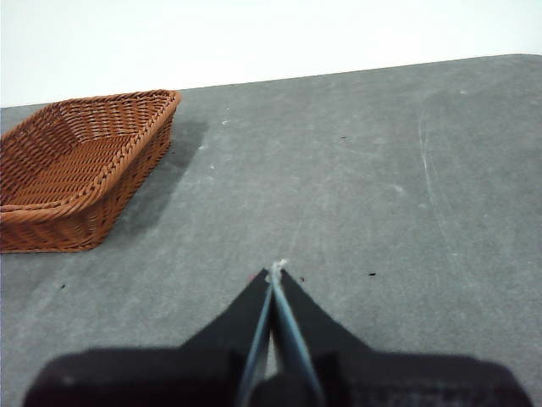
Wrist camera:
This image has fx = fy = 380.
How far are the pincers' tips from the brown wicker basket near [76, 160]?
17.3 inches

